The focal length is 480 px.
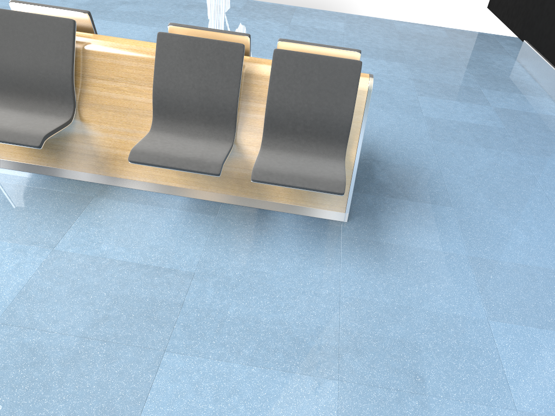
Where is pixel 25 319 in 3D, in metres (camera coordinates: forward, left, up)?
(2.08, 1.09, -0.48)

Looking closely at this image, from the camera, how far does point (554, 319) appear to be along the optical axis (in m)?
2.43

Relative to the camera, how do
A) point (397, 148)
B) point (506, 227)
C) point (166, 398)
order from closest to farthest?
1. point (166, 398)
2. point (506, 227)
3. point (397, 148)

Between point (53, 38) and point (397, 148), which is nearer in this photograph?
point (53, 38)

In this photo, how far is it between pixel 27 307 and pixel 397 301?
1732 mm

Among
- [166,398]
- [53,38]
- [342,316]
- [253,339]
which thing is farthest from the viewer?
[53,38]

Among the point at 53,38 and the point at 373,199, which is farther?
the point at 373,199

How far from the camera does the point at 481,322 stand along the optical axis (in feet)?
7.73

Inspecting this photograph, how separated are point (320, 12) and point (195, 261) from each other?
18.8ft

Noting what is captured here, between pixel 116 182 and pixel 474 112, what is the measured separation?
11.1 feet

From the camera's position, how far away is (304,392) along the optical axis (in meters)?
1.94

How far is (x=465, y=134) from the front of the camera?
13.6 feet

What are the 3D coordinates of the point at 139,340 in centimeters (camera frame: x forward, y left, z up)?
(206, 59, -57)

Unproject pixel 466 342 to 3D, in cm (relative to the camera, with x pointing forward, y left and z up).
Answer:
(224, -88, -63)

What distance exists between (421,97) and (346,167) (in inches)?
92.4

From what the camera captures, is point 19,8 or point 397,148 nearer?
point 19,8

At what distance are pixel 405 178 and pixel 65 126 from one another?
7.35 ft

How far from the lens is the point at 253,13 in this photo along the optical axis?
6.68 meters

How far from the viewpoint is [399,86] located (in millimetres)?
4929

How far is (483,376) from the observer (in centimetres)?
210

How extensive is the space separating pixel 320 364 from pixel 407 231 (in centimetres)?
117

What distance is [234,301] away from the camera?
2.29m

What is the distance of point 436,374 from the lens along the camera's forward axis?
2.08 metres
